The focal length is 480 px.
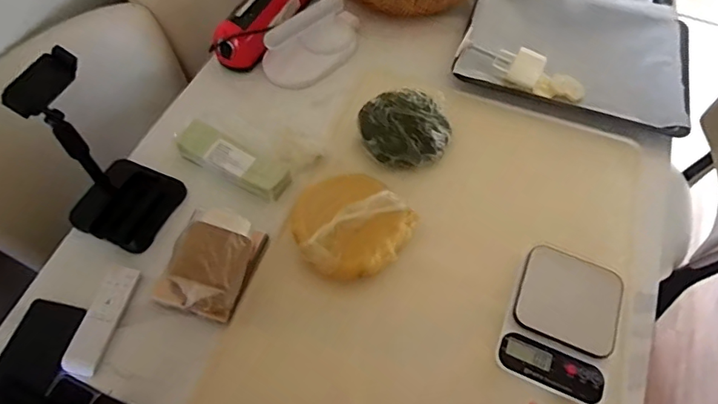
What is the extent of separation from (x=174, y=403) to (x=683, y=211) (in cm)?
109.2

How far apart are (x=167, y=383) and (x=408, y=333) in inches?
11.55

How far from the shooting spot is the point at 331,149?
73.8 centimetres

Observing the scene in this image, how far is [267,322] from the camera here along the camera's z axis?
605 millimetres

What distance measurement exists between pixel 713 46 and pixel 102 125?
79.26 inches

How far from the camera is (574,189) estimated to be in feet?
2.405

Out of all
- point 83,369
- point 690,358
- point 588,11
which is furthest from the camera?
point 690,358

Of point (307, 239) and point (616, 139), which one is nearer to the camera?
point (307, 239)

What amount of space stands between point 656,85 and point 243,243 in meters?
0.730

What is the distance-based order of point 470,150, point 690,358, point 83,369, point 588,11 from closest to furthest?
1. point 83,369
2. point 470,150
3. point 588,11
4. point 690,358

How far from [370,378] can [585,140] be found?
0.516 meters

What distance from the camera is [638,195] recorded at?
727mm

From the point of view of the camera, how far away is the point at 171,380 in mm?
571

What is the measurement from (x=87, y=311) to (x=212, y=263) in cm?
19.1

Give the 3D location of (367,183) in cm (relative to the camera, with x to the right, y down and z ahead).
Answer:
(1.2, -2.6, 68.5)

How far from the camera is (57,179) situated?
2.592ft

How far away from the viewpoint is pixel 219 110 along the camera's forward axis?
80.2 centimetres

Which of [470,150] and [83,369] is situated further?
[470,150]

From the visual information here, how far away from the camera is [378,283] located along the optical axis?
0.632 m

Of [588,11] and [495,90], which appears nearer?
[495,90]

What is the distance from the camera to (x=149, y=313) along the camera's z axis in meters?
0.622

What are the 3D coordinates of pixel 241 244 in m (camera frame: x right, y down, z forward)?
(-0.141, 0.050, 0.575)

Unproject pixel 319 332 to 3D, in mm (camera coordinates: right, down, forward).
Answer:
(-49, 162, 599)
